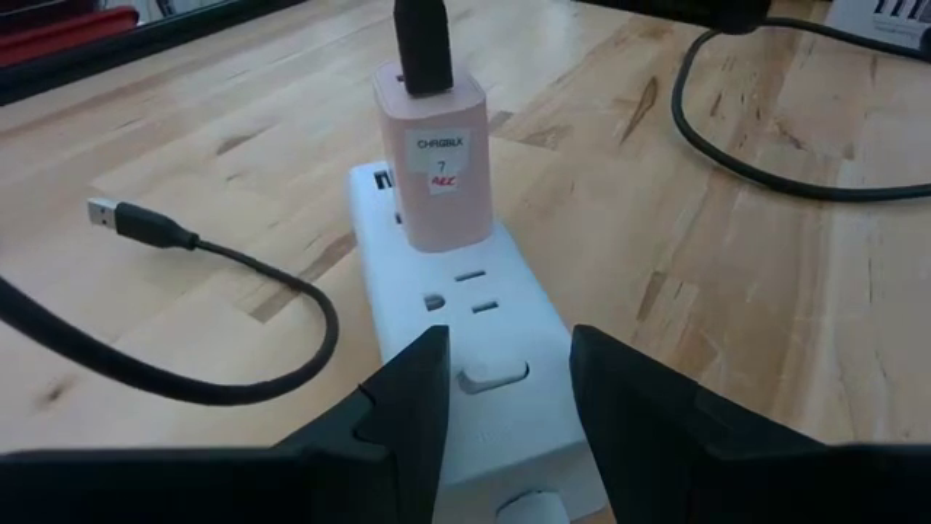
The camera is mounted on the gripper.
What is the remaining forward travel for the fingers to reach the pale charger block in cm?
3.0 cm
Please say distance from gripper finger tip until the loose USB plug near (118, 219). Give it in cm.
18.6 cm
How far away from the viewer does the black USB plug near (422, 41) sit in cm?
11.5 cm
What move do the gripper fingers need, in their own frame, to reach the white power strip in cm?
0.9 cm to the left / 0.2 cm up / 1.4 cm forward
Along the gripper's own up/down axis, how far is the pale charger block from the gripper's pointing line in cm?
3.3 cm up
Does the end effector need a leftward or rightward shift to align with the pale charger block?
left
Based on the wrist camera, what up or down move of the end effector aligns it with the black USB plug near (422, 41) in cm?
6.8 cm up
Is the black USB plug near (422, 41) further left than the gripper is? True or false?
true
